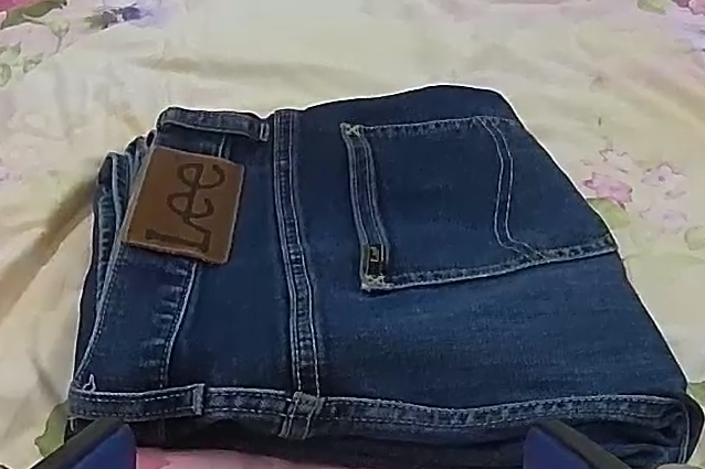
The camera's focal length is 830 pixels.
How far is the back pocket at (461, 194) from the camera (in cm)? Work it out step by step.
Actual size ≈ 12.0 cm
Edge pixels: (353, 209), (570, 180)
Size in the image = √((570 − 353)² + (209 − 180)²) = 219 px
Distance = focal length × actual size / size in the image = 830 × 12.0 / 219 = 45.5 cm
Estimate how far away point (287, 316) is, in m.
0.343
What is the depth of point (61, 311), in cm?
39.8
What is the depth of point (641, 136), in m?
0.522
